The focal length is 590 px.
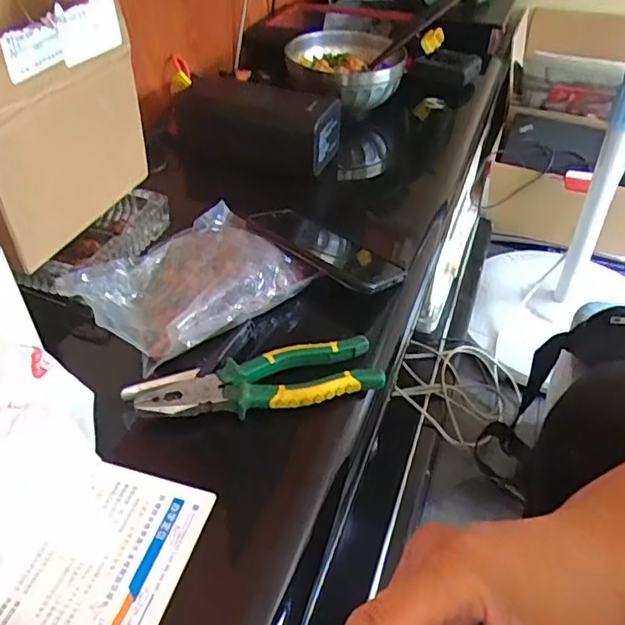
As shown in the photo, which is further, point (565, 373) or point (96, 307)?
point (565, 373)

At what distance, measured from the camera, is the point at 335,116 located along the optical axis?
0.746 m

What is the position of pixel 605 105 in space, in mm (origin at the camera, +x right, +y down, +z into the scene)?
(596, -420, 1194)

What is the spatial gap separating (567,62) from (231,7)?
63.9 centimetres

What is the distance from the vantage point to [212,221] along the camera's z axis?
634mm

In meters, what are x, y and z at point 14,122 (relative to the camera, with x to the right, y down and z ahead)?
(-0.231, -0.147, 0.457)

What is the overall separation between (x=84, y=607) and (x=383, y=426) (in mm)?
557

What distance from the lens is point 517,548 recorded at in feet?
0.738

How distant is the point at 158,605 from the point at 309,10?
46.39 inches

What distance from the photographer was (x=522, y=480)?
2.784 ft

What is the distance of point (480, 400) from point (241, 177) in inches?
20.21

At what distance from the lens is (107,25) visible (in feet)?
1.721

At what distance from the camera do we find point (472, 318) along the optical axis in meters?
1.053

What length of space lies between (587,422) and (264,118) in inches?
19.21

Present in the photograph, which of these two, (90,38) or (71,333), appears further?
(71,333)

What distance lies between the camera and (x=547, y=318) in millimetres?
1038

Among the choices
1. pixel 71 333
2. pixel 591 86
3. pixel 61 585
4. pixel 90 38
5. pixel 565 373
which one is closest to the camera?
pixel 61 585

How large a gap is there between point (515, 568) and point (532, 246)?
1110mm

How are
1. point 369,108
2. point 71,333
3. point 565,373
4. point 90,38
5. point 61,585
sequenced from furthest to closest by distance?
point 369,108 → point 565,373 → point 71,333 → point 90,38 → point 61,585

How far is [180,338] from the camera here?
46.3cm

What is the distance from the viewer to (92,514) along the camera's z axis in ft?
1.297

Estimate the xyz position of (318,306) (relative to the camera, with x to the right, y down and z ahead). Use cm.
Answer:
(0.6, -0.6, 59.9)

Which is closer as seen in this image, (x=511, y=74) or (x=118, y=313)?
(x=118, y=313)
